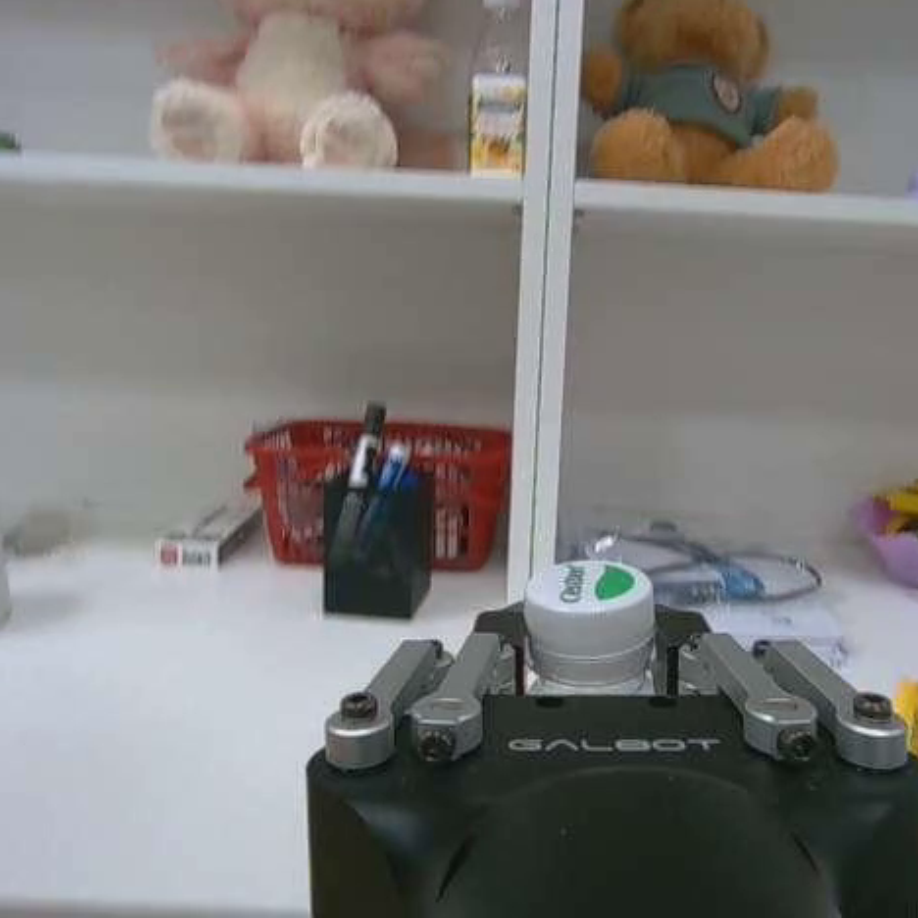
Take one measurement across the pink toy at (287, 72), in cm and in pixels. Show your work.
Actual span ≈ 23.1 cm
Opposite edges: (175, 72), (440, 72)
Apparent span = 440 - 175 = 265 px
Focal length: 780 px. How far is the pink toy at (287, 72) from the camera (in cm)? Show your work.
Depth = focal length · actual span / apparent span = 780 · 23.1 / 265 = 68.0 cm
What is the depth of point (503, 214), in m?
0.687
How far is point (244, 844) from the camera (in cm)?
37.1
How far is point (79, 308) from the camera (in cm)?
84.1
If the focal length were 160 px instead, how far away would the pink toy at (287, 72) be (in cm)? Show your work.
Depth = focal length · actual span / apparent span = 160 · 23.1 / 265 = 13.9 cm
